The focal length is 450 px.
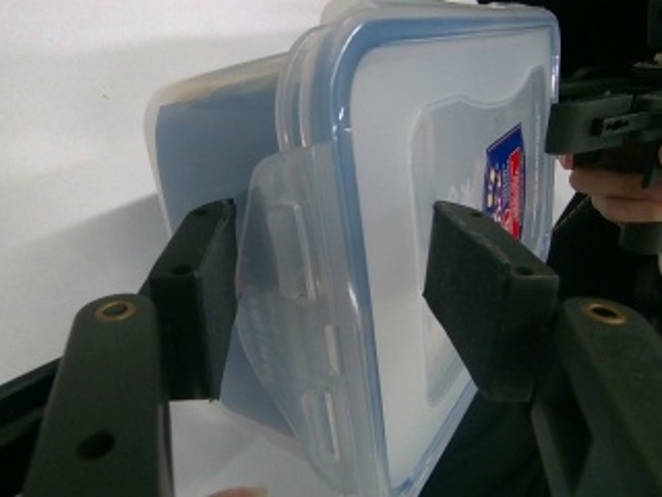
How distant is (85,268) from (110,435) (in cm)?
10.3

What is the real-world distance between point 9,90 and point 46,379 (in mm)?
116

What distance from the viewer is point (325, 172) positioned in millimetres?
86

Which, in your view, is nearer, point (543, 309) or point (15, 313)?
point (543, 309)

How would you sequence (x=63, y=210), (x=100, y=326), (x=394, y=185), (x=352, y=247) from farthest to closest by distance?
(x=63, y=210), (x=394, y=185), (x=352, y=247), (x=100, y=326)

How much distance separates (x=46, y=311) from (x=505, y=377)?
4.75 inches

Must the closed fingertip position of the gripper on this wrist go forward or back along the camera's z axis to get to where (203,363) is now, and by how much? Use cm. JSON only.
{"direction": "back", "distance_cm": 3.0}

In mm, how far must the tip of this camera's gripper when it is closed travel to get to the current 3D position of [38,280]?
86

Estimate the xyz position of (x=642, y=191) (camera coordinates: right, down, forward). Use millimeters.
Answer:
(179, -33, 268)

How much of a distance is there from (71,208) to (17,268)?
26 mm

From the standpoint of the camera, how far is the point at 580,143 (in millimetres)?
213

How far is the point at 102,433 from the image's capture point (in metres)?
0.048

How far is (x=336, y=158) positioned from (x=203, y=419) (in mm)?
104

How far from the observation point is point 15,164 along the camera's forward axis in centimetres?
13.1

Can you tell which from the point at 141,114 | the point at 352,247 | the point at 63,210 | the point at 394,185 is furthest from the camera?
the point at 141,114

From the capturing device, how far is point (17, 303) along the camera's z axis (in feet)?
0.392

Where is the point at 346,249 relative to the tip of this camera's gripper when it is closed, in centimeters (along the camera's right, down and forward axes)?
(0.5, 0.5, -1.8)

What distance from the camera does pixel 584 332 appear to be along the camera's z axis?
0.066 m

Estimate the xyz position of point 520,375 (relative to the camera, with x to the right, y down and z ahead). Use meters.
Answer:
(0.033, 0.023, 0.082)

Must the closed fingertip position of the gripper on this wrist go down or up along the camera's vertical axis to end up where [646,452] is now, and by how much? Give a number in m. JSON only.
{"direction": "down", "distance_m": 0.025}

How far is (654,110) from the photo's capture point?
0.704 ft

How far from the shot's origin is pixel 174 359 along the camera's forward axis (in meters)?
0.077

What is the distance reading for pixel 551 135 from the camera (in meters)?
0.215

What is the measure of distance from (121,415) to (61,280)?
0.098 meters

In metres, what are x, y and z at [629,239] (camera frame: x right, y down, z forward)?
(0.189, -0.006, 0.295)

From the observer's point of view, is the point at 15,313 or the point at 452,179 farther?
the point at 452,179

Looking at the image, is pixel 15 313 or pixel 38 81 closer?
pixel 15 313
